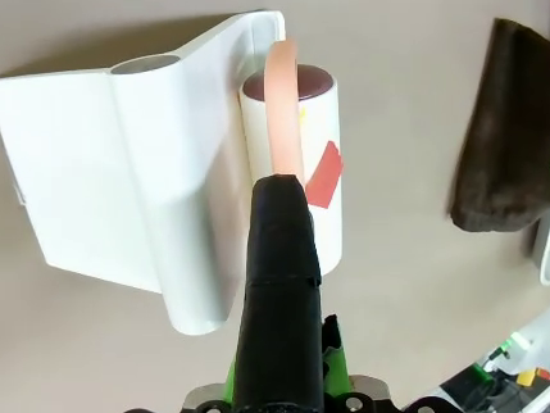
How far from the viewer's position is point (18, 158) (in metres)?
0.195

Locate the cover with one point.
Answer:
(123, 178)

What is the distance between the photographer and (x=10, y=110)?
0.594 ft

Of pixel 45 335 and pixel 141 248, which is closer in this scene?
pixel 141 248

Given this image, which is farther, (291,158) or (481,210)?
(481,210)

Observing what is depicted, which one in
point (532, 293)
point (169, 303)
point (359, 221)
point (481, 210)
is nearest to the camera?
point (169, 303)

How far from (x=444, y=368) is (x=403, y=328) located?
0.455ft

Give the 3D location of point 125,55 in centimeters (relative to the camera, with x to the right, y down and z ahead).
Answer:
(-7.1, -7.2, 20.6)

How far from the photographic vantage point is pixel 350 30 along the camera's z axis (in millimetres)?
256

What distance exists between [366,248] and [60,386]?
0.237 meters

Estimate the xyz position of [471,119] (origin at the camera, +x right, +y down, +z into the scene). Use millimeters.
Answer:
(153, -67, 335)

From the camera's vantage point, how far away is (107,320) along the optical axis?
0.264m

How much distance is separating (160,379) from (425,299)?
245mm

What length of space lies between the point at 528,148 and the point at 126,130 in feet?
0.995

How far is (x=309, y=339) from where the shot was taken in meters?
0.108

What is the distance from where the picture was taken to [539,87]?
1.004 ft

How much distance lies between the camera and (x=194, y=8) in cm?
21.2

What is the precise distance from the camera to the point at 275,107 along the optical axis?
0.548 ft

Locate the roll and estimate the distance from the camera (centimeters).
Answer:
(321, 131), 19.3 centimeters
